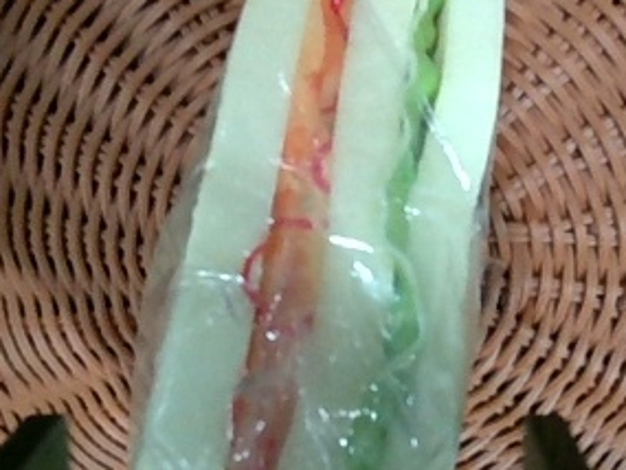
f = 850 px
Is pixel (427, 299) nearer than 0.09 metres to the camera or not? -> no
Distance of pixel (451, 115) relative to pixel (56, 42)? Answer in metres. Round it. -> About 0.11 metres.
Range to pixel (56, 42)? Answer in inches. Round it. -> About 8 inches.
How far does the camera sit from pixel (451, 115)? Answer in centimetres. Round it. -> I'd say 15 centimetres.
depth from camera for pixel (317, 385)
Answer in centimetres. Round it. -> It's roughly 13 centimetres from the lens.
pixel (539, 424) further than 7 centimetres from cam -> yes
